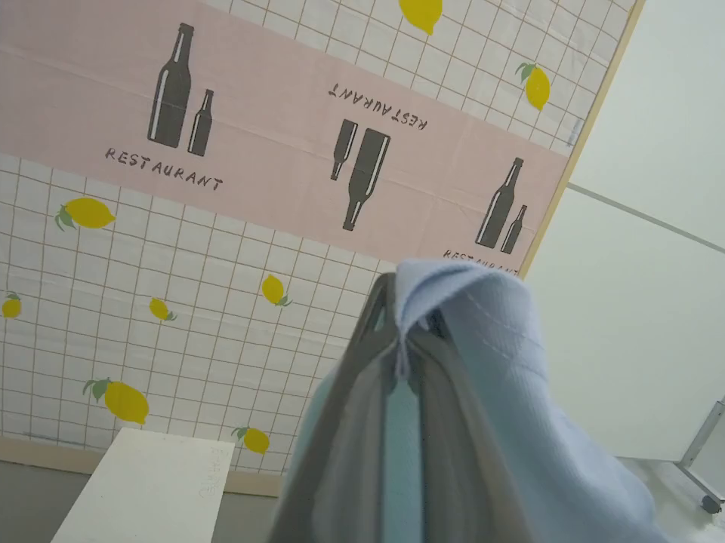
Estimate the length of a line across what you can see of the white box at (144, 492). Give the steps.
Real span ≈ 22.2 cm
Opposite edges: (85, 484), (220, 504)
Span in the image = sqrt((220 - 85)^2 + (504 - 484)^2) = 136 px
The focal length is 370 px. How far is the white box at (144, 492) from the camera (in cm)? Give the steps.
Distance = focal length * real span / span in the image = 370 * 22.2 / 136 = 60.4 cm
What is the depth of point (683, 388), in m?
1.290
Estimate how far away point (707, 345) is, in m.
1.249
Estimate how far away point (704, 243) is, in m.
1.110
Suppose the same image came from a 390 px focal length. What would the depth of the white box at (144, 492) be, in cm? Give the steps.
Distance = focal length * real span / span in the image = 390 * 22.2 / 136 = 63.7 cm
